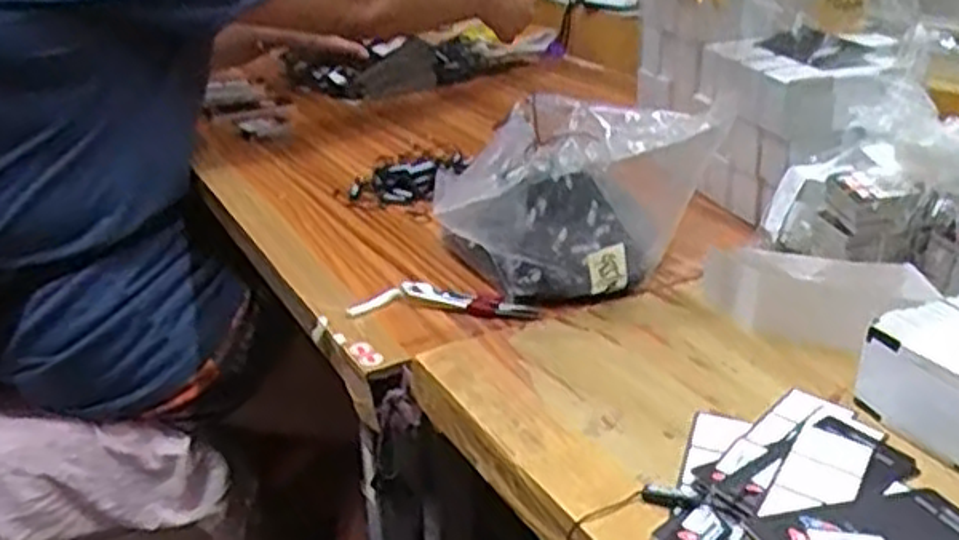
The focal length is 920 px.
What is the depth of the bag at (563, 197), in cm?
60.7
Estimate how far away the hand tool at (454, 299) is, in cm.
64.1
